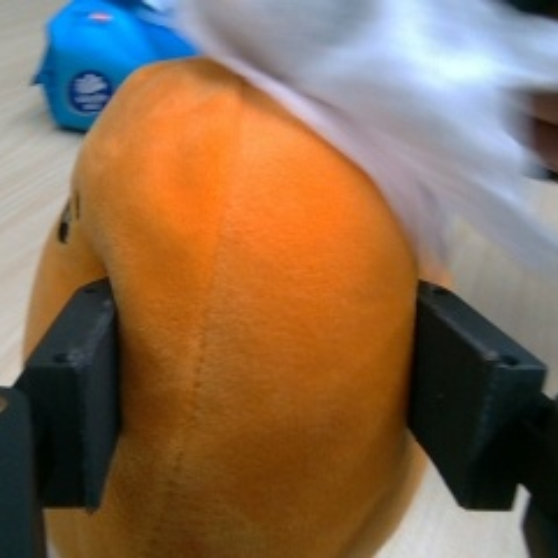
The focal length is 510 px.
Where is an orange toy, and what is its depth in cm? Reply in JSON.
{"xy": [235, 226], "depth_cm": 7.8}
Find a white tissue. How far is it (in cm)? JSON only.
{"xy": [408, 75], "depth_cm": 8.7}
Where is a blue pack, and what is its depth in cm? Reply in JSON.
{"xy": [110, 36], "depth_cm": 30.8}
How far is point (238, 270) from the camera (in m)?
0.077
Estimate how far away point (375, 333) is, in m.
0.083
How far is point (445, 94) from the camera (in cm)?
8.6
